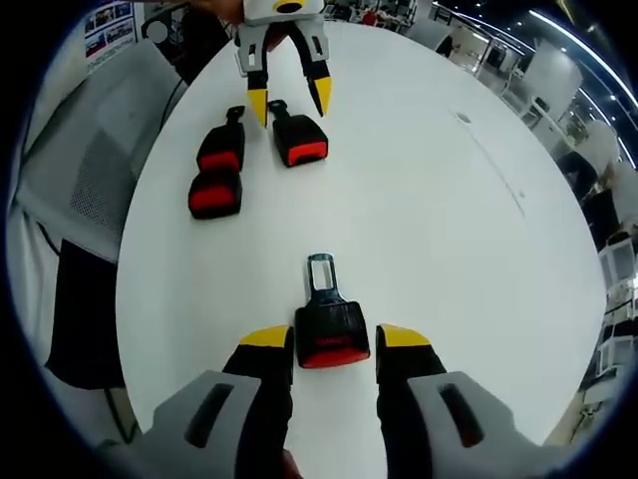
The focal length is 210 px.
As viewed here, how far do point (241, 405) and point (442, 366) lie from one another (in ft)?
0.25

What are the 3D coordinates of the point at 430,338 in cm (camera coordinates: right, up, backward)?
(9.8, -9.3, -16.3)

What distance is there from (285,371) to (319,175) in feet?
0.67

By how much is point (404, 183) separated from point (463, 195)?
99 millimetres

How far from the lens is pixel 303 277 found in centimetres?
17.8

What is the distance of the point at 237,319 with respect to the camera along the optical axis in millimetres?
155

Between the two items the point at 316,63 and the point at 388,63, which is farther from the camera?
the point at 388,63

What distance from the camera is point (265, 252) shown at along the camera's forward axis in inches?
7.24

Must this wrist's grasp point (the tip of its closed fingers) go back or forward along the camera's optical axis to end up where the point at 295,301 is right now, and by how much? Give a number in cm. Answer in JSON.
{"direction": "forward", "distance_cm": 4.3}

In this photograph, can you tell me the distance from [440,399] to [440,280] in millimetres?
164

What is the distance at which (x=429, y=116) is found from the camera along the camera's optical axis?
32.3 centimetres

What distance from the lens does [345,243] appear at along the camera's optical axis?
0.645 ft

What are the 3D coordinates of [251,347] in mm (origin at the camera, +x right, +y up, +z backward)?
(-32, -48, -81)

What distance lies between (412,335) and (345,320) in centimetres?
5.9

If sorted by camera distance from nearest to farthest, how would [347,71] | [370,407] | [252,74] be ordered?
[370,407] → [252,74] → [347,71]

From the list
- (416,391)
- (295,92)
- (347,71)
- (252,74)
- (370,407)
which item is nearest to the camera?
(416,391)

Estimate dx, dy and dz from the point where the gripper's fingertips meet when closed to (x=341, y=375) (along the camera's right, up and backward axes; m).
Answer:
(0.009, -0.048, -0.018)

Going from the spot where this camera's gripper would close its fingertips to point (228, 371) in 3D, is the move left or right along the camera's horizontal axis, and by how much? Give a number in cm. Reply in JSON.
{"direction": "left", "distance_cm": 4.1}

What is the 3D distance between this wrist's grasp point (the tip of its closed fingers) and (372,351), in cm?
5.4

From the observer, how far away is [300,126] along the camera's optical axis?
0.22 metres

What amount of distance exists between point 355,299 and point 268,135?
0.23m

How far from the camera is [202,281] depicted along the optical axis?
165 mm

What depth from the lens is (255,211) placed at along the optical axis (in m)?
0.20

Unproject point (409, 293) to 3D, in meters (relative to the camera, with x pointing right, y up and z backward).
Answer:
(0.079, -0.051, -0.181)

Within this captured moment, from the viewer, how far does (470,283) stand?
0.19 meters

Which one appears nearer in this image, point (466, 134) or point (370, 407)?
point (370, 407)

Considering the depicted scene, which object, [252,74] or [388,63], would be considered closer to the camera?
[252,74]
